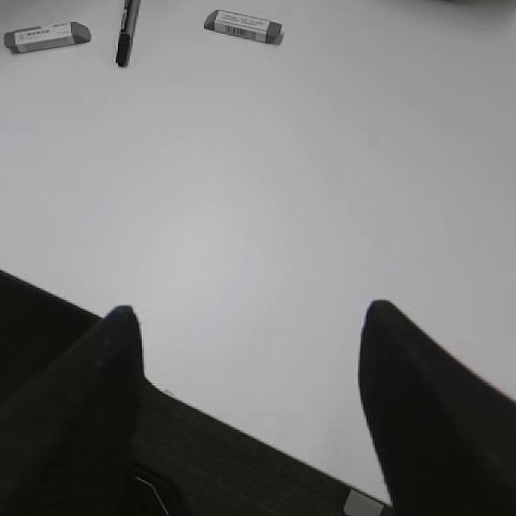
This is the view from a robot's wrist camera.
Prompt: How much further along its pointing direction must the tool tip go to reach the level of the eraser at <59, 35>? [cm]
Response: Roughly 36.0cm ahead of the tips.

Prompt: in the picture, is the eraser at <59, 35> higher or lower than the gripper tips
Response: In the picture, the eraser at <59, 35> appears higher than the gripper tips.

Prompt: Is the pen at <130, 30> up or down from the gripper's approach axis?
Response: For pointing at the pen at <130, 30>, the required vertical shift in the gripper's frame is up.

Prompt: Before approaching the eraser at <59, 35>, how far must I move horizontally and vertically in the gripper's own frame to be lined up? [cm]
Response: It's 14.8cm to the left and 4.0cm up in the gripper's frame.

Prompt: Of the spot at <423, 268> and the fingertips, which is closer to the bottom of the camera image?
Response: The fingertips are closer to the bottom edge than the spot at <423, 268>.

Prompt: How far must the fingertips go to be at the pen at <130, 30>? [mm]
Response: Something like 384mm.

